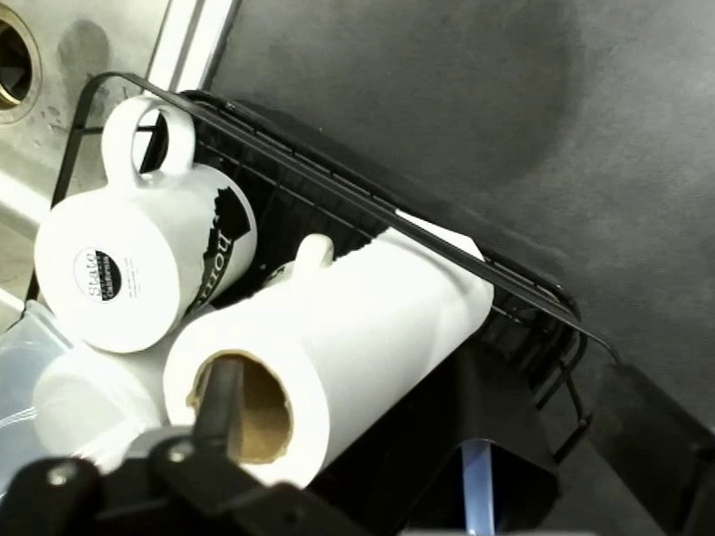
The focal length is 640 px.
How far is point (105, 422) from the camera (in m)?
0.301
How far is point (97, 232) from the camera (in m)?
0.320
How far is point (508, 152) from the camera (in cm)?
39.3
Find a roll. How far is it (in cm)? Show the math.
Pixel: (341, 334)
Endpoints: (270, 286), (384, 411)
Apparent size = sqrt((384 - 270)^2 + (411 - 286)^2) = 169 px
Actual size ≈ 6.1 cm
Depth = focal length * actual size / apparent size = 640 * 6.1 / 169 = 23.1 cm
